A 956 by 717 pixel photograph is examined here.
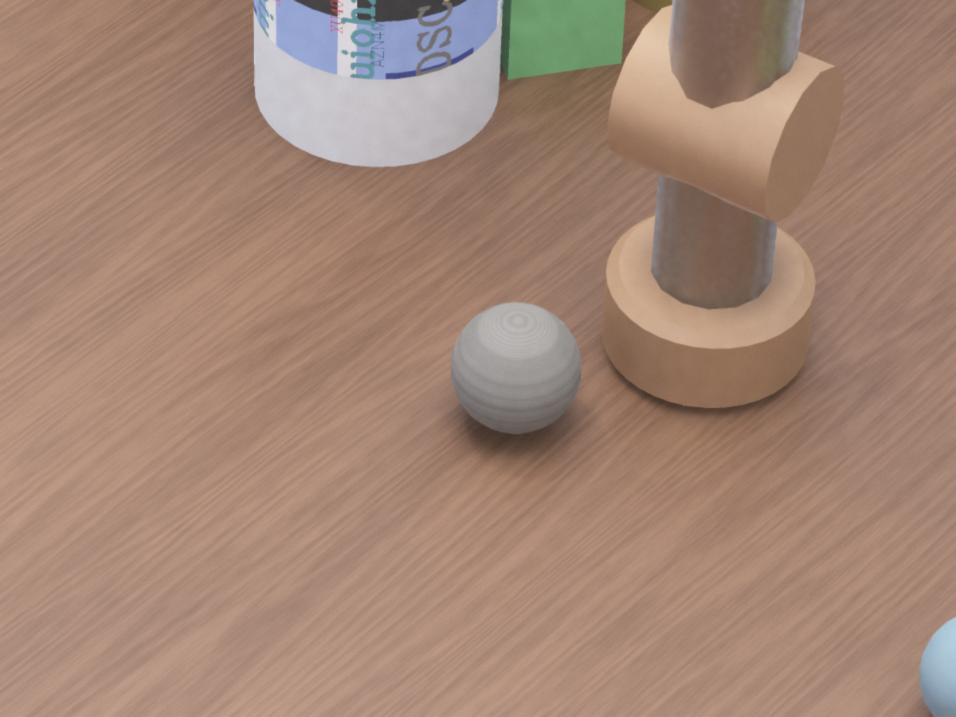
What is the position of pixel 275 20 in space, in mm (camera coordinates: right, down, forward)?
(-70, -117, 1390)

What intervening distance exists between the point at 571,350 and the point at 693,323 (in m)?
0.042

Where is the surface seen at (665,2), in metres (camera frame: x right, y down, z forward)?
(0.069, -0.131, 1.474)

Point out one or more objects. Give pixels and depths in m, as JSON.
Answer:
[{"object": "ball", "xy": [515, 367], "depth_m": 1.289}]

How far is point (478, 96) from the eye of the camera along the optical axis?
4.643ft

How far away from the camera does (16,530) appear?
1280 millimetres

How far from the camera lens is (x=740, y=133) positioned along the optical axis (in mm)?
1252

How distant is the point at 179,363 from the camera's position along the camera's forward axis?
4.389ft

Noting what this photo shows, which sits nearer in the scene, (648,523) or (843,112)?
(648,523)

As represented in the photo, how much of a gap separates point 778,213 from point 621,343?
0.081 m

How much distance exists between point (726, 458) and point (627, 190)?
13.5 cm

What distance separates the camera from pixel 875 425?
132.6 centimetres

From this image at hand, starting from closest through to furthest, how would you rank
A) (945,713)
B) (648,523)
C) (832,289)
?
(945,713), (648,523), (832,289)

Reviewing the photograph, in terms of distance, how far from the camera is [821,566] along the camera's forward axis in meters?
1.279

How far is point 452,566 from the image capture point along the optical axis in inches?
50.17

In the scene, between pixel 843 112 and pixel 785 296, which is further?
pixel 843 112

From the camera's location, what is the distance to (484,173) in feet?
4.633

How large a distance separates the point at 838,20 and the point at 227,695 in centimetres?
39.7
